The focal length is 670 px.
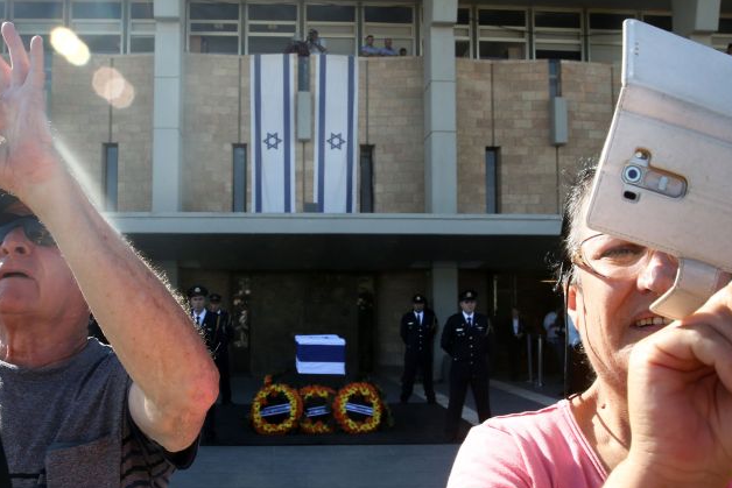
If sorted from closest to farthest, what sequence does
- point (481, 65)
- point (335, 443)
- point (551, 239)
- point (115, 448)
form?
point (115, 448), point (335, 443), point (551, 239), point (481, 65)

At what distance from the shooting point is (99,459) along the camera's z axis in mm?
1498

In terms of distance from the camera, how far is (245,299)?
1762cm

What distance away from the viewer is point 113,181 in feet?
52.6

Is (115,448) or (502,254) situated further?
(502,254)

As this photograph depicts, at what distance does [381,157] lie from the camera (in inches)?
650

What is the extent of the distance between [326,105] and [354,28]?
3.64 meters

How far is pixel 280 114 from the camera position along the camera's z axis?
1557 centimetres

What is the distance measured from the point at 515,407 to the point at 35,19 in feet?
50.4

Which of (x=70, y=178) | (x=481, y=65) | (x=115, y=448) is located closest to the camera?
(x=70, y=178)

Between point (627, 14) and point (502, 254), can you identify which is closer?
point (502, 254)

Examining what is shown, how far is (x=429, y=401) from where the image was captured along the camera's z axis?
11242 mm

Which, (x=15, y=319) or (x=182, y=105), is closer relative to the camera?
(x=15, y=319)

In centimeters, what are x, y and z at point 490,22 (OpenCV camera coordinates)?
(332, -597, 1878)

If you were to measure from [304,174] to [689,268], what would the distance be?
15123mm

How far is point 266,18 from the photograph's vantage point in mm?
17976

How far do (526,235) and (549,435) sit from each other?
41.9 feet

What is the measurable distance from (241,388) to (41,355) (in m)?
13.3

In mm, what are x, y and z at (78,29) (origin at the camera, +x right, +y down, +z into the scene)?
(-7582, -5643, 17352)

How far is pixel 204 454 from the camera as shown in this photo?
285 inches

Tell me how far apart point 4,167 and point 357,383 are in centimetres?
782

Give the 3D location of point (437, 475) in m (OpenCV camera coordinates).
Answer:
(0.68, 2.24, 6.41)

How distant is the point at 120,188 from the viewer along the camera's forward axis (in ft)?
51.9
